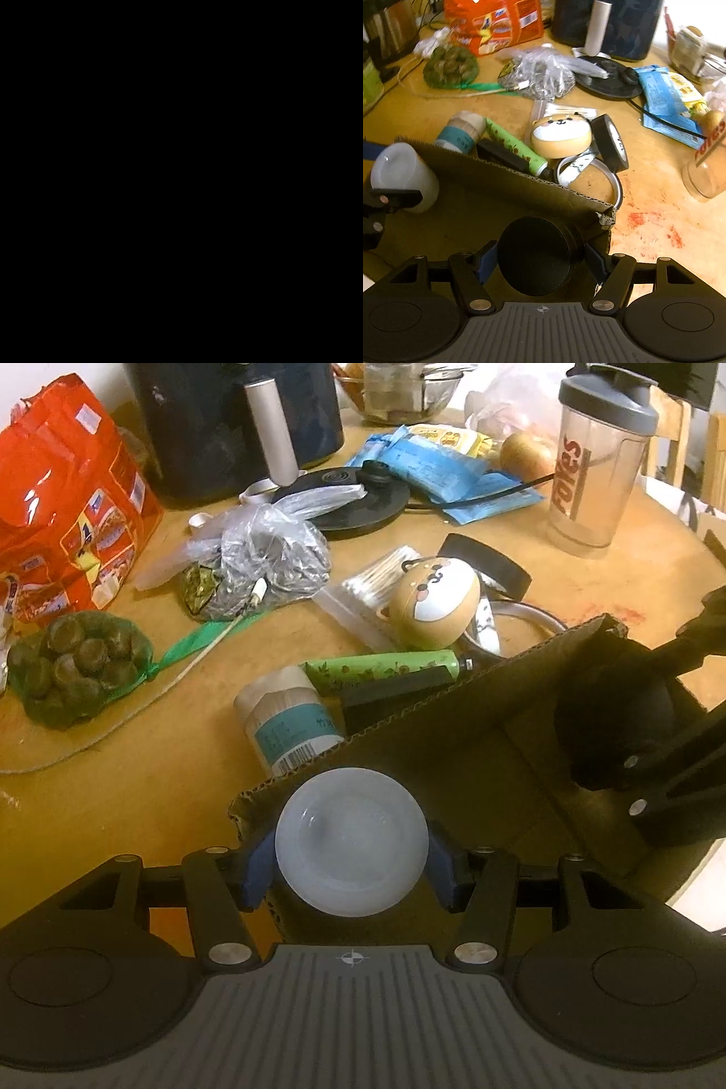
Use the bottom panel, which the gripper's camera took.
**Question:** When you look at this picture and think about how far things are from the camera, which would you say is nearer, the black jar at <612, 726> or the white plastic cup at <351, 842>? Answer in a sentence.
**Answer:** Between the black jar at <612, 726> and the white plastic cup at <351, 842>, the one more in the foreground is the white plastic cup.

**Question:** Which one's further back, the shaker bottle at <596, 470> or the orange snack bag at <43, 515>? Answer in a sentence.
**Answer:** When the shaker bottle at <596, 470> and the orange snack bag at <43, 515> are compared by camera distance, the farther is the shaker bottle.

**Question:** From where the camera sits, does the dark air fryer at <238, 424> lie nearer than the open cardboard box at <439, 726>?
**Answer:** No.

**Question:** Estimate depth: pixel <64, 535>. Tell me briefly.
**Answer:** The depth of pixel <64, 535> is 25.8 centimetres.

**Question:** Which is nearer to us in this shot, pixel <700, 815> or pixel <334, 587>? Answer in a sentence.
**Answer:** Looking at pixel <700, 815> and pixel <334, 587>, what sits nearer the lens is pixel <700, 815>.

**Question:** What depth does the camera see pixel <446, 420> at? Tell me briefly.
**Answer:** The image puts pixel <446, 420> at a depth of 56.9 centimetres.

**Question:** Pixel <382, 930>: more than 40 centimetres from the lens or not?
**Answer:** No.

